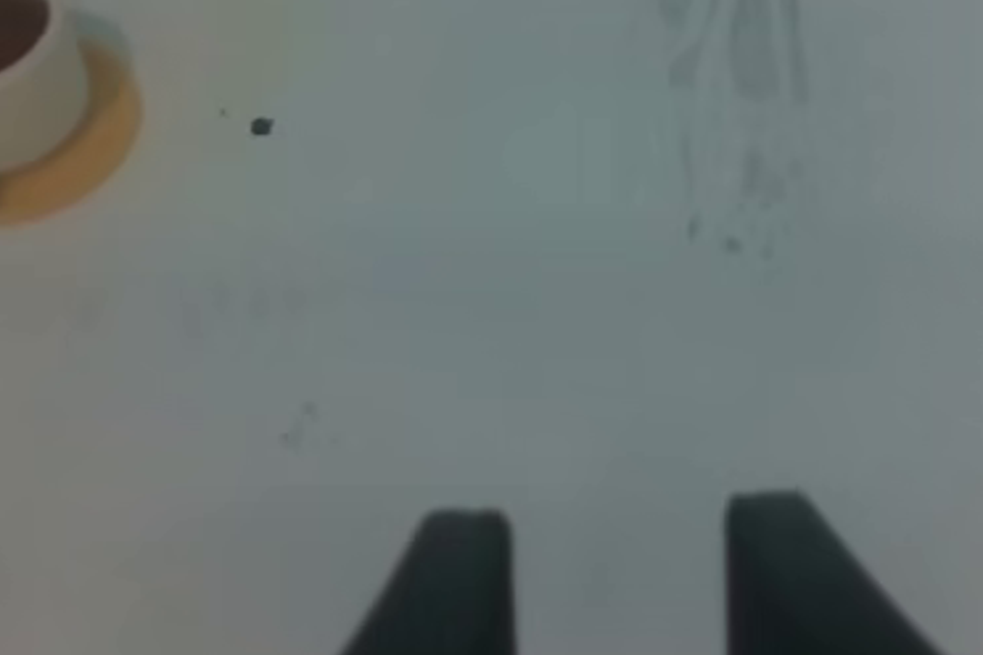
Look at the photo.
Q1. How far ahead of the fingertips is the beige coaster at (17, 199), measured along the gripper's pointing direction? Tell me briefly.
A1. Approx. 311 mm.

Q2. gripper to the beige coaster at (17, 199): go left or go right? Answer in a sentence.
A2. For the beige coaster at (17, 199), it's left.

